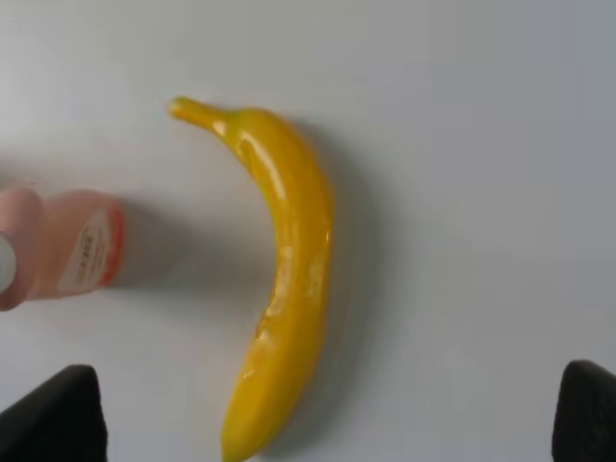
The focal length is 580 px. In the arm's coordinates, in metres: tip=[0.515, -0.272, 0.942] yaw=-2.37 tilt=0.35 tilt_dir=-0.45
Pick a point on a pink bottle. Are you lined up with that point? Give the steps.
Pink bottle: at (61, 243)
Going straight down, the gripper lands at: (347, 257)
Offset right in the image ≈ -0.125 m
Offset up in the image ≈ 0.013 m
Image right, in the arm's axes = (cos(yaw), sin(yaw)) = (cos(-2.37), sin(-2.37)) = (-0.717, -0.697)
Image up, in the arm's axes = (-sin(yaw), cos(yaw)) = (0.697, -0.717)
Move = offset right × image right + offset up × image up = -0.125 × (-0.717, -0.697) + 0.013 × (0.697, -0.717) = (0.099, 0.078) m
Goal = tip + move = (0.515, -0.272) + (0.099, 0.078) = (0.614, -0.194) m
Length of the move = √(0.099² + 0.078²) = 0.126 m
Lined up (within 0.02 m)? 0.126 ≥ 0.02, so no
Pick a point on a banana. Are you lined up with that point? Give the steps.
Banana: at (274, 154)
Going straight down, the gripper lands at: (347, 257)
Offset right in the image ≈ -0.038 m
Offset up in the image ≈ 0.056 m
Image right, in the arm's axes = (cos(yaw), sin(yaw)) = (cos(-2.37), sin(-2.37)) = (-0.717, -0.697)
Image up, in the arm's axes = (-sin(yaw), cos(yaw)) = (0.697, -0.717)
Move = offset right × image right + offset up × image up = -0.038 × (-0.717, -0.697) + 0.056 × (0.697, -0.717) = (0.066, -0.014) m
Goal = tip + move = (0.515, -0.272) + (0.066, -0.014) = (0.581, -0.286) m
Length of the move = √(0.066² + (-0.014)²) = 0.067 m
Lined up (within 0.02 m)? 0.067 ≥ 0.02, so no
